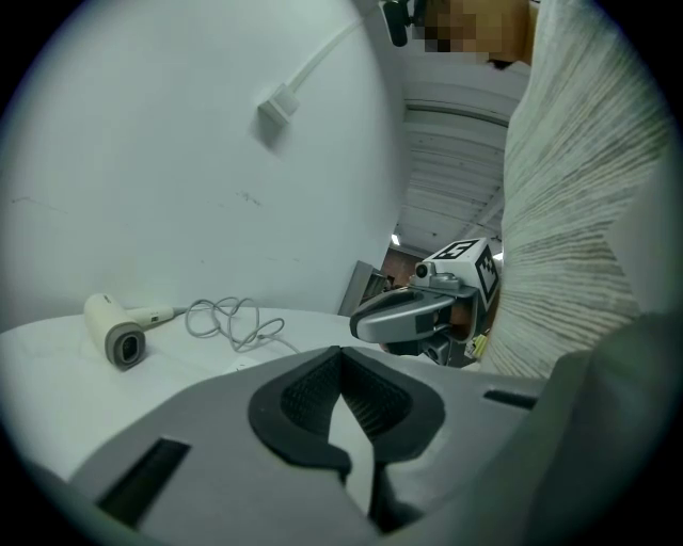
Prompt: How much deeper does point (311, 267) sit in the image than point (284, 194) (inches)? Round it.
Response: 10 in

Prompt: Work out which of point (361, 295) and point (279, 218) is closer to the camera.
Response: point (279, 218)

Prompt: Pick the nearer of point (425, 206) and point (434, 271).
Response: point (434, 271)

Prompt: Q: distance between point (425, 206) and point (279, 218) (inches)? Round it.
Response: 129 in

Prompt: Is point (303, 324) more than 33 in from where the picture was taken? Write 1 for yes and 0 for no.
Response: 0

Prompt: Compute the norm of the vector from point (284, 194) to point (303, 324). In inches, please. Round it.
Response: 16 in

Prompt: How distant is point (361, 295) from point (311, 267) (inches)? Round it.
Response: 23 in

